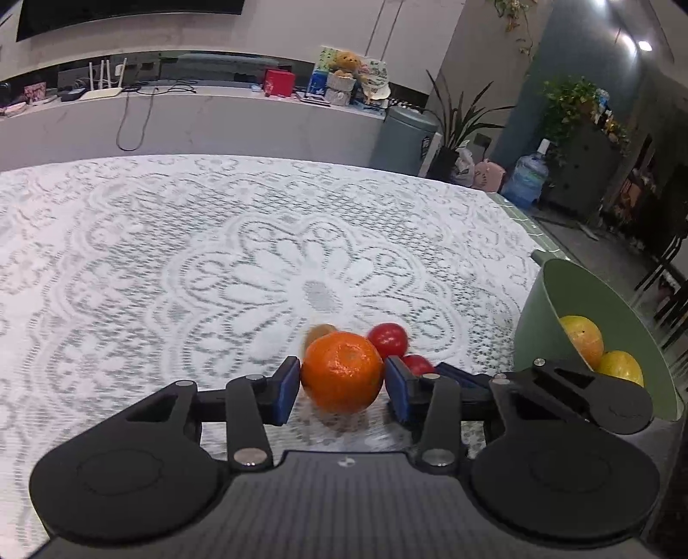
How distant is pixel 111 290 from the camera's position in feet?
0.629

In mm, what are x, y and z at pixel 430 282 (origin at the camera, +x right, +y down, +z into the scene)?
(84, -5, 309)

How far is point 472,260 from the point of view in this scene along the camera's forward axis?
1.218 ft

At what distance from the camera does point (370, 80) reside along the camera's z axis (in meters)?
1.459

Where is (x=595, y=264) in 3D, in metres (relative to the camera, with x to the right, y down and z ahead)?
(1.933, -0.175, 1.911)

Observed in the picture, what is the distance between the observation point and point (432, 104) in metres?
1.709

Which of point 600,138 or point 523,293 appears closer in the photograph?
point 523,293

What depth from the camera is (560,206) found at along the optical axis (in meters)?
2.588

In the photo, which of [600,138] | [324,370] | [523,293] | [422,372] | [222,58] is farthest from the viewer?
[600,138]

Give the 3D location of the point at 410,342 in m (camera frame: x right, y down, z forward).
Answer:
(0.051, 0.042, 0.244)

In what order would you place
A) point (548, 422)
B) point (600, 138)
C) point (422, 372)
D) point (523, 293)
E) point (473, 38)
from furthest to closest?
1. point (600, 138)
2. point (473, 38)
3. point (523, 293)
4. point (422, 372)
5. point (548, 422)

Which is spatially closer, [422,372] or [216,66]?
[422,372]

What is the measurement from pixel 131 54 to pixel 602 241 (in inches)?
165.18

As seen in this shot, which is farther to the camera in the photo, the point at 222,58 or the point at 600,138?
the point at 600,138

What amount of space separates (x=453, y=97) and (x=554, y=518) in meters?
2.168

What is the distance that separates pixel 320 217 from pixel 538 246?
1.324 ft

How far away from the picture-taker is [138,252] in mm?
228

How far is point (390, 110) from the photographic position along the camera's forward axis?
1.341m

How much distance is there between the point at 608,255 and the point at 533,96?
1.672 m

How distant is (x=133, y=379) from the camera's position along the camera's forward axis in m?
0.155

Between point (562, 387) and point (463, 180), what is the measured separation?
2.078m

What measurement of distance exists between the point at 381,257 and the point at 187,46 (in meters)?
1.550

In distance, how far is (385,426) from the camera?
0.183 meters
